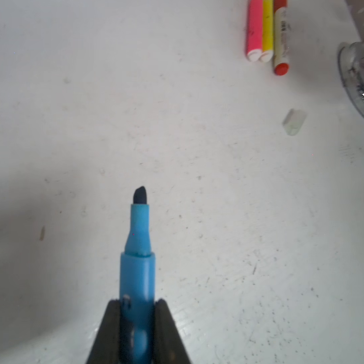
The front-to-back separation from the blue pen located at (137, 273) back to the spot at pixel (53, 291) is 1.5 inches.
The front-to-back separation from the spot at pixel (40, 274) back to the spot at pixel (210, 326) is 2.6 inches.
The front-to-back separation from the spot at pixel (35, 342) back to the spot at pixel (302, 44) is 11.3 inches.
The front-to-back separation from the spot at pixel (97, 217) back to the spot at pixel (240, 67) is 5.6 inches.
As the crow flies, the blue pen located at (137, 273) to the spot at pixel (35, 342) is 3.5 inches.
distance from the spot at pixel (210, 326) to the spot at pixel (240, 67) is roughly 10.3 inches
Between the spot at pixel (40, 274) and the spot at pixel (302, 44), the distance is 18.2 inches.
